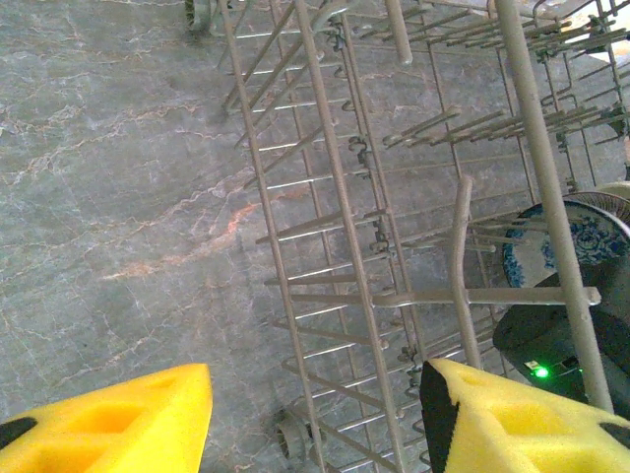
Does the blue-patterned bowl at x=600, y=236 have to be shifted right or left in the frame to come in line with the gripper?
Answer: Left
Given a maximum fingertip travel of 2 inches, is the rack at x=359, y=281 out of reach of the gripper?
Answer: Yes
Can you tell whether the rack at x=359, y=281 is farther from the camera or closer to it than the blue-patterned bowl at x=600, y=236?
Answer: Closer
